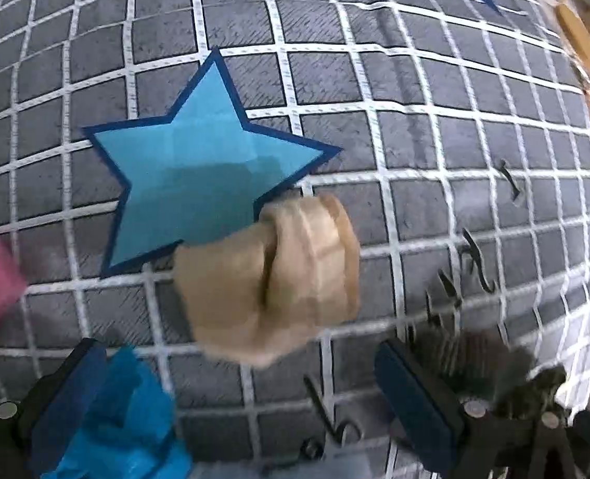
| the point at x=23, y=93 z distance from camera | 12.8 cm |
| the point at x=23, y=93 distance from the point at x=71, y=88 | 3.9 cm |
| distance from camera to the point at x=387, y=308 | 16.7 cm |
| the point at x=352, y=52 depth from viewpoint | 16.1 cm |
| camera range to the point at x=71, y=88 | 13.5 cm |
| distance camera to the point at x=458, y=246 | 17.5 cm |
